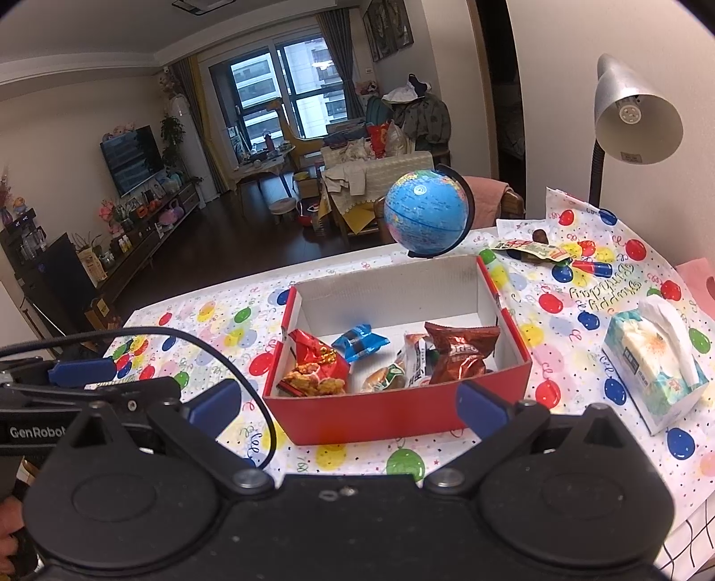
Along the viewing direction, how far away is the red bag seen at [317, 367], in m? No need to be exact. 0.38 m
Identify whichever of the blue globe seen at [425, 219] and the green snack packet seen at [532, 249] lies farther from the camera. the green snack packet
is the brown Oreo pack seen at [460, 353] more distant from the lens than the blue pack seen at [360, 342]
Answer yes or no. no
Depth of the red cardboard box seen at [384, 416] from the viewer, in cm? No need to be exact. 34 cm
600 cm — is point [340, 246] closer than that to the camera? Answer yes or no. yes
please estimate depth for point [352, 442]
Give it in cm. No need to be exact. 38 cm
